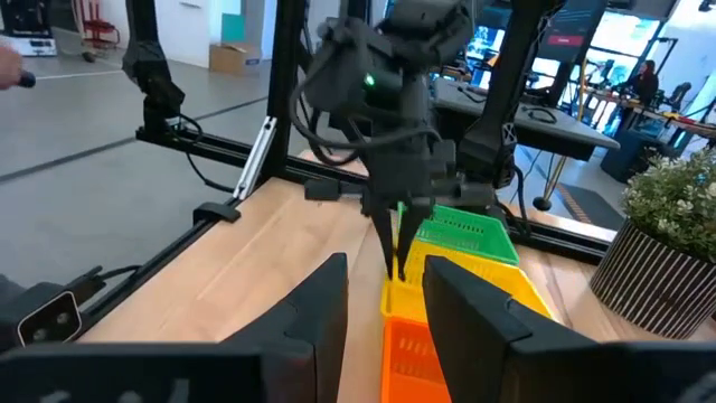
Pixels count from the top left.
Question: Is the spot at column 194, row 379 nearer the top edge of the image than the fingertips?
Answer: No.

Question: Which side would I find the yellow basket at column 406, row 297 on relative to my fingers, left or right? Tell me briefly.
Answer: The yellow basket at column 406, row 297? right.

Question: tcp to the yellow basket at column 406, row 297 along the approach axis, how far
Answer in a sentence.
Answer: It's 253 millimeters.

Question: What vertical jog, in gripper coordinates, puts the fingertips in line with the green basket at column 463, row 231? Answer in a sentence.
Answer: The up/down move of the end effector in its own frame that lines it up with the green basket at column 463, row 231 is 164 millimeters down.

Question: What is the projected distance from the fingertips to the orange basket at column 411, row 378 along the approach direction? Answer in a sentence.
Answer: The orange basket at column 411, row 378 is 157 millimeters ahead.

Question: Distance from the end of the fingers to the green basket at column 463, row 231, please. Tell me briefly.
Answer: Approximately 438 millimeters.

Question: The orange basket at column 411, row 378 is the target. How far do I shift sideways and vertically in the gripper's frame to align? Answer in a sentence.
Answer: To line the gripper up with the orange basket at column 411, row 378 in its own frame, it should move 37 millimeters to the right and 208 millimeters down.

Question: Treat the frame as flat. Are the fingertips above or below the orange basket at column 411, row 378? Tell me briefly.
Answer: The fingertips appear above the orange basket at column 411, row 378 in the frame.

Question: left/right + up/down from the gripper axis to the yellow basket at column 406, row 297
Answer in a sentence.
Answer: It's 43 millimeters to the right and 187 millimeters down in the gripper's frame.

